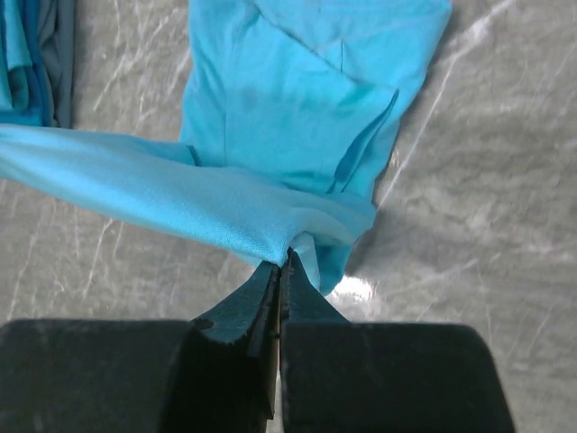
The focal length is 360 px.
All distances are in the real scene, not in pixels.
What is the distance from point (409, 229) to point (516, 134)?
0.100 metres

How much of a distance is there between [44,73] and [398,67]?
0.420m

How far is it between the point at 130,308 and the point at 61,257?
0.477ft

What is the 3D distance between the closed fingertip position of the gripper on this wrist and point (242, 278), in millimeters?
217

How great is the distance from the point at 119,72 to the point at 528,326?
48.1 cm

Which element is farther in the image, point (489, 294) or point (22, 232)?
point (22, 232)

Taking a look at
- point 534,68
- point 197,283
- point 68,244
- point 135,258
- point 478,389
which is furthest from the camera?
point 68,244

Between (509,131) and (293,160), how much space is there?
16.6 cm

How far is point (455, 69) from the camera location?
263 millimetres

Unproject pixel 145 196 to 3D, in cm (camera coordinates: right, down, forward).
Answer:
(-6.9, -0.9, 16.3)

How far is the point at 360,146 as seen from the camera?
0.284 metres

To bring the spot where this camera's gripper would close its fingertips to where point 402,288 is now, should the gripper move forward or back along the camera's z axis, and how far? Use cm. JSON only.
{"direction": "forward", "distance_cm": 13.9}

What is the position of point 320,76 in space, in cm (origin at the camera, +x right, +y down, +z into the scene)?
(2.1, -11.6, 29.6)

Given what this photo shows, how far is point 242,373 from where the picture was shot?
5.1cm

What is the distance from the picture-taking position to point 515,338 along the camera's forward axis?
0.255 m

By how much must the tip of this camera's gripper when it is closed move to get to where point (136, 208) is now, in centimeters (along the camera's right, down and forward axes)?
(-6.8, -2.1, 1.3)

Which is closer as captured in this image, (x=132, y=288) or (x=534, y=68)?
(x=534, y=68)

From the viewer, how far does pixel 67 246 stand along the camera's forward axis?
0.479 metres

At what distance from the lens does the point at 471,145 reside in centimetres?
26.1

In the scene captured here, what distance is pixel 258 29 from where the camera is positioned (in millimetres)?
323

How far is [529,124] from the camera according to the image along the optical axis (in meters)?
0.245

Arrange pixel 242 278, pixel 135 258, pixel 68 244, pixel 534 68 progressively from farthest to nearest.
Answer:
pixel 68 244, pixel 135 258, pixel 242 278, pixel 534 68

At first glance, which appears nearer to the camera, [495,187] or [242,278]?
[495,187]

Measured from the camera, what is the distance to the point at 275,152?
12.56 inches

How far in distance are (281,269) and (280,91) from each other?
233 mm

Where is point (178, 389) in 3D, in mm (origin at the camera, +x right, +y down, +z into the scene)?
(-11, 16, 33)

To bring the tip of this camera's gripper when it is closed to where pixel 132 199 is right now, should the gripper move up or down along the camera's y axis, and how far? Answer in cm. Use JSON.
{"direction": "up", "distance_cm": 2.5}
